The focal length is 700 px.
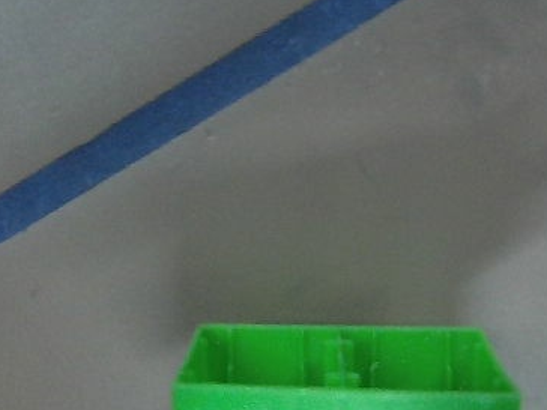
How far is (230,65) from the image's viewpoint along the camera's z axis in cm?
16.0

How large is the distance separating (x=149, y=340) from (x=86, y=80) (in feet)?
0.212

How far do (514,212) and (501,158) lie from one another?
0.013 meters

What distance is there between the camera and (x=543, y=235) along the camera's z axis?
163mm

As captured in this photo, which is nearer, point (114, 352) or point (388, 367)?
point (388, 367)

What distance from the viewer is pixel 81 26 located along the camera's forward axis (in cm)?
16.0

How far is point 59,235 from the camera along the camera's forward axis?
0.558 feet

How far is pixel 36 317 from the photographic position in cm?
17.5

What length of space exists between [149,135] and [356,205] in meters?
0.051

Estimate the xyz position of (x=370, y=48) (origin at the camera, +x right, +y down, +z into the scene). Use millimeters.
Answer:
(22, -35, 157)

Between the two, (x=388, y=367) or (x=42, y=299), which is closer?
(x=388, y=367)

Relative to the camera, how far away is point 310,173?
6.44 inches

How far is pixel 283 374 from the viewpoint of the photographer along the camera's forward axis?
14.8 cm

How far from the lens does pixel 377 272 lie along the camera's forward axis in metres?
0.167

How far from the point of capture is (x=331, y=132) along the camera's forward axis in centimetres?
16.1

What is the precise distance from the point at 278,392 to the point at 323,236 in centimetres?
5.2

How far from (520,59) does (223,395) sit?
0.098m

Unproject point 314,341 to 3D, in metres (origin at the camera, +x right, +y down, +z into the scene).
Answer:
(0.009, 0.029, 0.146)

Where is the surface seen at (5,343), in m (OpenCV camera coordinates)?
(-0.067, 0.035, 0.176)

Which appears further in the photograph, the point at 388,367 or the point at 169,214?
the point at 169,214
